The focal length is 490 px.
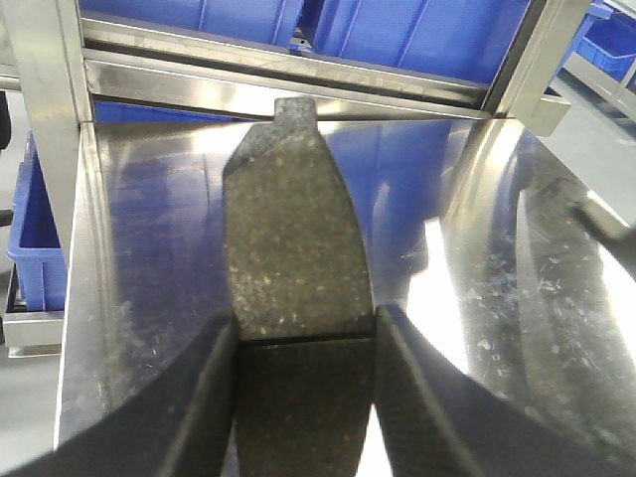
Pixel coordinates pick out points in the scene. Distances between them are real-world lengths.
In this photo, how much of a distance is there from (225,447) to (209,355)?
2.5cm

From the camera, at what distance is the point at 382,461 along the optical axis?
0.328m

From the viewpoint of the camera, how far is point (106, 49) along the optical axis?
0.569 m

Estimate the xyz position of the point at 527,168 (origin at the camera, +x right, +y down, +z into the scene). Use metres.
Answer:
(0.290, -0.065, 0.651)

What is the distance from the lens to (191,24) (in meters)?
0.625

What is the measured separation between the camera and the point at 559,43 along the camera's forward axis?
679mm

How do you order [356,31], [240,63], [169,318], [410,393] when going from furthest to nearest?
[356,31]
[240,63]
[169,318]
[410,393]

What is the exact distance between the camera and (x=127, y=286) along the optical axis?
402 mm

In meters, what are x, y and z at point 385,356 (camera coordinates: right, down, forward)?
(0.017, 0.030, 0.105)

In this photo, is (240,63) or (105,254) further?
(240,63)

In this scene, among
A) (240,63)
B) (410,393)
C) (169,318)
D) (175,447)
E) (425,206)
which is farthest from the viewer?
(240,63)

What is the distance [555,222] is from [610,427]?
0.251 meters

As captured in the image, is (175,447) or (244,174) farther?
(244,174)

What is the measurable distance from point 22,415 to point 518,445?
1287 millimetres

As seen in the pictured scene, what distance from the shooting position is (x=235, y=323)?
0.361 ft

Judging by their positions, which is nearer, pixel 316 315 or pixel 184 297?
pixel 316 315

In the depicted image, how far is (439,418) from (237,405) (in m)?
0.058

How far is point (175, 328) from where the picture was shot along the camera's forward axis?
38.1cm

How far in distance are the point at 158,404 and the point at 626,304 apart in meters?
0.531

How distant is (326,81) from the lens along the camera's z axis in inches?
26.78

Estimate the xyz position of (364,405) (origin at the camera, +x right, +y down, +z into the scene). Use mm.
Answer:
(14, 46, 120)

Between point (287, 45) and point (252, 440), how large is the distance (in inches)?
24.99

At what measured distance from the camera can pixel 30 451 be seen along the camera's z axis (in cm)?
103.9
